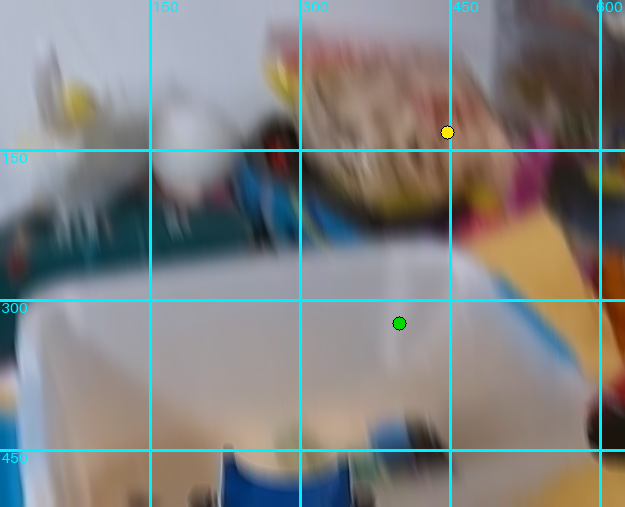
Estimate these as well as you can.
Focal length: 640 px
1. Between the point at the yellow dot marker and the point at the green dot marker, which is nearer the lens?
the point at the green dot marker
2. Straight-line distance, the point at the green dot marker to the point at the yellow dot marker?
about 10 inches
